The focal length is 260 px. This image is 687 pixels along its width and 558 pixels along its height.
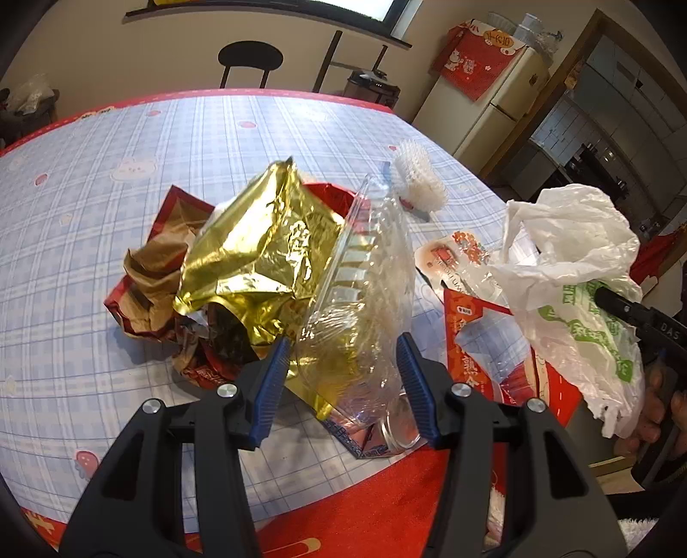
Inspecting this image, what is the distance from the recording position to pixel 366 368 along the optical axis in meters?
0.11

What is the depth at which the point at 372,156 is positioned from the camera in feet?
1.33

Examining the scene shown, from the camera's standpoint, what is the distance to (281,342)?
0.10m

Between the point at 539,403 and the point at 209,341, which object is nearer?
the point at 539,403

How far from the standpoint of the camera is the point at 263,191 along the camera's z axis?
0.420 feet

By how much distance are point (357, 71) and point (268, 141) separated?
1.11m

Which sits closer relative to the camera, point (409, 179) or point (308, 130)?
point (409, 179)

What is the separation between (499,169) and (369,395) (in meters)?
2.40

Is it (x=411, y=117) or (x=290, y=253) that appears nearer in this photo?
(x=290, y=253)

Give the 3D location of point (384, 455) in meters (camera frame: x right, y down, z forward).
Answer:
(0.029, 0.133, 0.160)

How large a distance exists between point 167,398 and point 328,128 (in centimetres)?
45.2

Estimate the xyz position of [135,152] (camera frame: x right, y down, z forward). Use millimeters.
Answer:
(-281, -166, 243)

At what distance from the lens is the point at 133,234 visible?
0.19 metres

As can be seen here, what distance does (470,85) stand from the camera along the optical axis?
119.4 cm

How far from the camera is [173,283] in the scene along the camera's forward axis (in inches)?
5.60

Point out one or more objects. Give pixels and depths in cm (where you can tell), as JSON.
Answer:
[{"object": "white bristly brush", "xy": [419, 183], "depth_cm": 31.7}, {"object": "gold foil bag", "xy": [258, 253], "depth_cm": 11.6}, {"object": "clear plastic clamshell", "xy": [361, 326]}, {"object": "printed plastic packet", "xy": [464, 262], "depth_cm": 32.2}]

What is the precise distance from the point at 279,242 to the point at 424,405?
94 millimetres

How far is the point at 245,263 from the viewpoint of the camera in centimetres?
11.3
